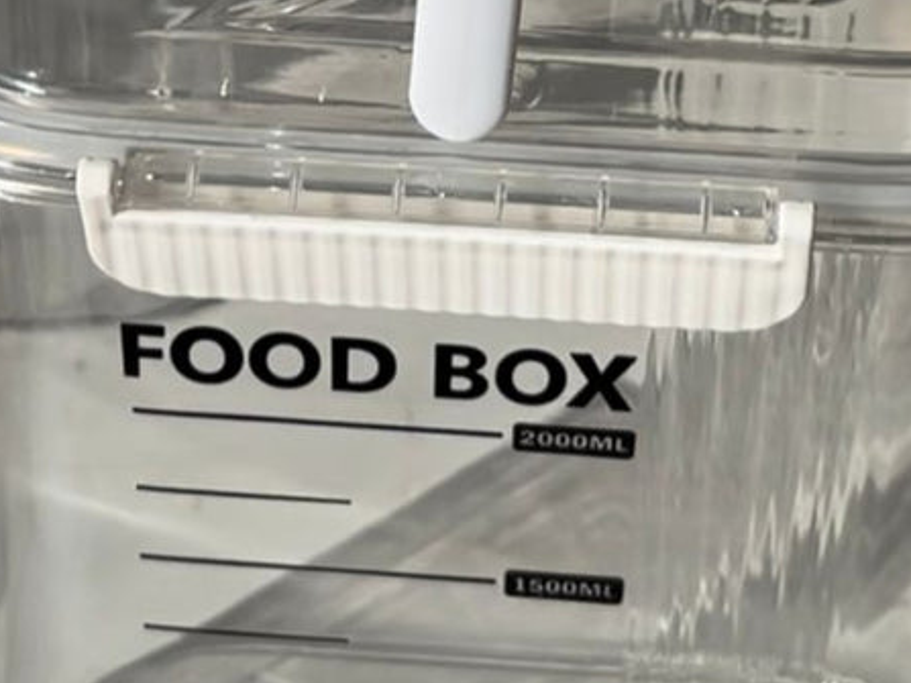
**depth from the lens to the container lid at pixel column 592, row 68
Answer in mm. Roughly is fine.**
approximately 598 millimetres

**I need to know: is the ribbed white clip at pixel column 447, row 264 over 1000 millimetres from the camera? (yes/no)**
no

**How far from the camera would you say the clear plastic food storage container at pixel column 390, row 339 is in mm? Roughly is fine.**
approximately 629 millimetres

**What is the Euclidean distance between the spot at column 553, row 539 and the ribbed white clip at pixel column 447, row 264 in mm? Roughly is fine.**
approximately 82 millimetres

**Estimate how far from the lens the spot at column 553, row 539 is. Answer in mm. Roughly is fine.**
approximately 654 millimetres

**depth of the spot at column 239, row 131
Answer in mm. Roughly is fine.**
approximately 594 millimetres

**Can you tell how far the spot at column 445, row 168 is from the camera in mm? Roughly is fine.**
approximately 592 millimetres

